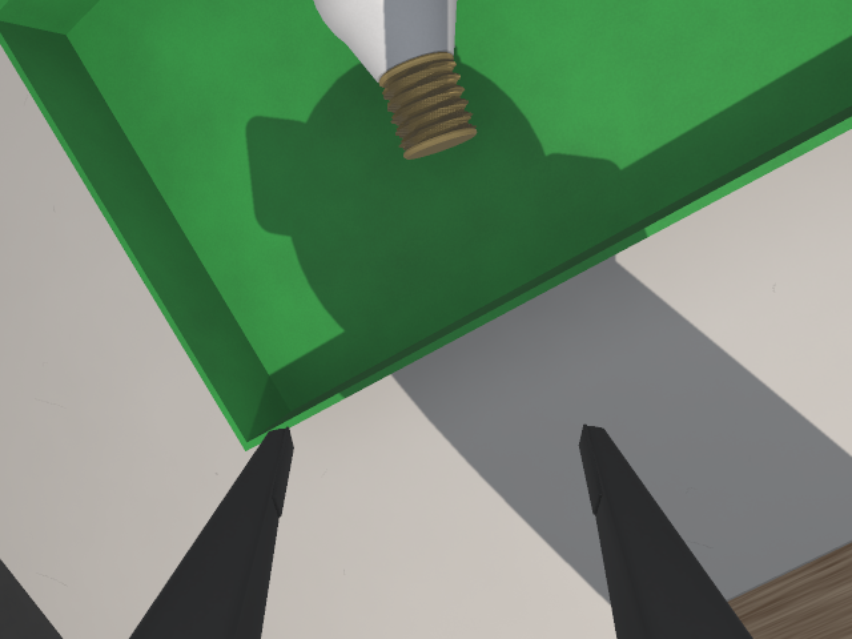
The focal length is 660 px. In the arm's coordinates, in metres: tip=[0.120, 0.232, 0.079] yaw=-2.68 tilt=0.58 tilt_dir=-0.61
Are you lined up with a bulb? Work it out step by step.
Bulb: at (408, 65)
Spot straight below the gripper: (524, 319)
Error right in the image ≈ -0.030 m
Error up in the image ≈ 0.086 m
Image right, in the arm's axes = (cos(yaw), sin(yaw)) = (cos(-2.68), sin(-2.68)) = (-0.895, -0.445)
Image up, in the arm's axes = (-sin(yaw), cos(yaw)) = (0.445, -0.895)
Move = error right · image right + error up · image up = -0.030 · (-0.895, -0.445) + 0.086 · (0.445, -0.895) = (0.065, -0.064) m
Goal = tip + move = (0.120, 0.232) + (0.065, -0.064) = (0.185, 0.168) m
Length of the move = √(0.065² + (-0.064)²) = 0.091 m
Lined up (within 0.02 m)? 0.091 ≥ 0.02, so no
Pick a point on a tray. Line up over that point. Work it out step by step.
Tray: at (377, 241)
Spot straight below the gripper: (524, 319)
Error right in the image ≈ -0.056 m
Error up in the image ≈ 0.028 m
Image right, in the arm's axes = (cos(yaw), sin(yaw)) = (cos(-2.68), sin(-2.68)) = (-0.895, -0.445)
Image up, in the arm's axes = (-sin(yaw), cos(yaw)) = (0.445, -0.895)
Move = error right · image right + error up · image up = -0.056 · (-0.895, -0.445) + 0.028 · (0.445, -0.895) = (0.063, 0.000) m
Goal = tip + move = (0.120, 0.232) + (0.063, 0.000) = (0.183, 0.232) m
Length of the move = √(0.063² + 0.000²) = 0.063 m
Lined up before the move (within 0.02 m)? 0.063 ≥ 0.02, so no
